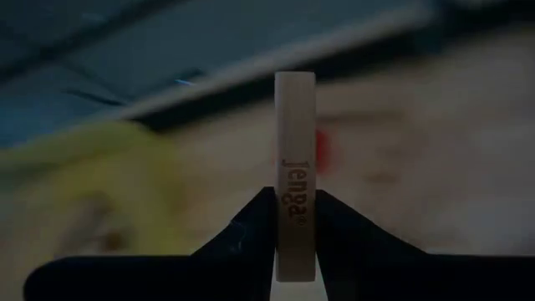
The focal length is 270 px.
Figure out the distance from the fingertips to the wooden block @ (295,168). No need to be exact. The wooden block @ (295,168) lies roughly 0.02 m from the fingertips.
